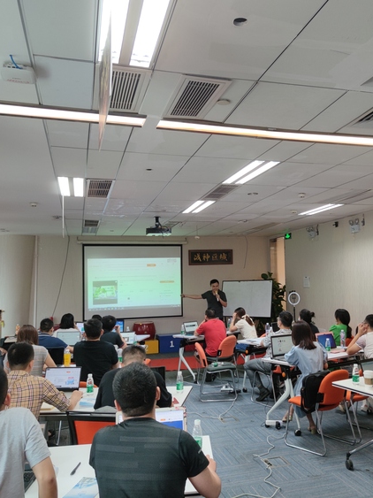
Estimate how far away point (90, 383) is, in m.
3.926
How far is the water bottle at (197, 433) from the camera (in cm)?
249.8
